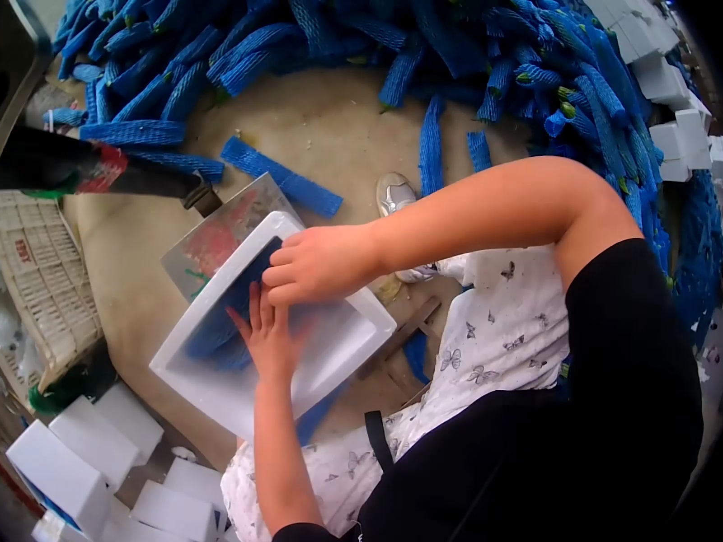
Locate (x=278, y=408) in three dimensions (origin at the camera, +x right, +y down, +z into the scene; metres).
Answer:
(-0.108, 0.187, 0.330)

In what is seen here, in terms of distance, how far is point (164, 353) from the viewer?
1.066ft

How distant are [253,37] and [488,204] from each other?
530 mm

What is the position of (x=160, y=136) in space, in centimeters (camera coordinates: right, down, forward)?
(-40.7, -28.0, 41.1)

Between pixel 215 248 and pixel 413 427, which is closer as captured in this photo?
pixel 413 427

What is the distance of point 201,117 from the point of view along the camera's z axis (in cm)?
47.2

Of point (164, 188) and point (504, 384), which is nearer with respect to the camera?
point (504, 384)

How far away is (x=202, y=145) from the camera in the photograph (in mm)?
497

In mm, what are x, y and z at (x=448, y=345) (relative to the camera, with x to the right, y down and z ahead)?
(140, 118, 417)

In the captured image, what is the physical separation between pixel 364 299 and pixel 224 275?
18.9cm

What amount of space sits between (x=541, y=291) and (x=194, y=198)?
1.846ft

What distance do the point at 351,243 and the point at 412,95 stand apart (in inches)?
17.94

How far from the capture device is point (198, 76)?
1.316 feet

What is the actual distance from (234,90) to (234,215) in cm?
25.6

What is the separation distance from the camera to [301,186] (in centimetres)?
53.7

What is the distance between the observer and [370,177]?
573mm

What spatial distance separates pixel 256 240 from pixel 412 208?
191 mm

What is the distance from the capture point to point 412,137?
0.564 m

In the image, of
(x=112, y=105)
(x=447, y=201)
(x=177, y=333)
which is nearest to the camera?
(x=447, y=201)

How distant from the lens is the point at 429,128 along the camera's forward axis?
1.804ft

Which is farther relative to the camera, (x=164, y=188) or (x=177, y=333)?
(x=164, y=188)

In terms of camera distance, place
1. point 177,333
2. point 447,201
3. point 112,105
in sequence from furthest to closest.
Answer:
1. point 112,105
2. point 177,333
3. point 447,201

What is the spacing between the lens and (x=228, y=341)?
0.409 meters
